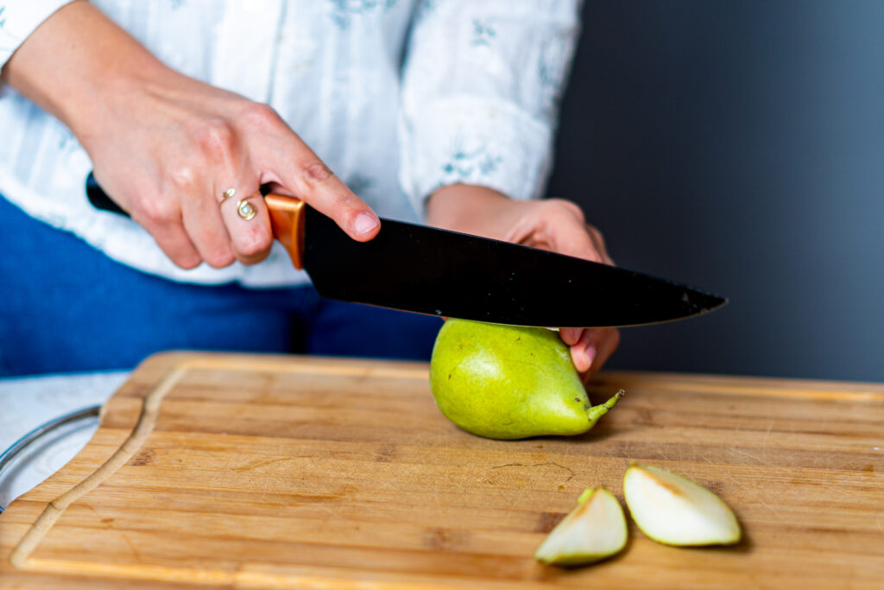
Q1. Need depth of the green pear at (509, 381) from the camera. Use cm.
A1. 54.5 cm

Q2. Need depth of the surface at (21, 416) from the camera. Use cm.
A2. 64.6 cm

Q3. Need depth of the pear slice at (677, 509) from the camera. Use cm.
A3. 48.9 cm

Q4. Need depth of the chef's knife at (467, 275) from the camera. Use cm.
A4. 58.1 cm

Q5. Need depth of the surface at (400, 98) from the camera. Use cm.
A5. 72.5 cm

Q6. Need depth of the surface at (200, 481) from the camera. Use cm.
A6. 54.2 cm

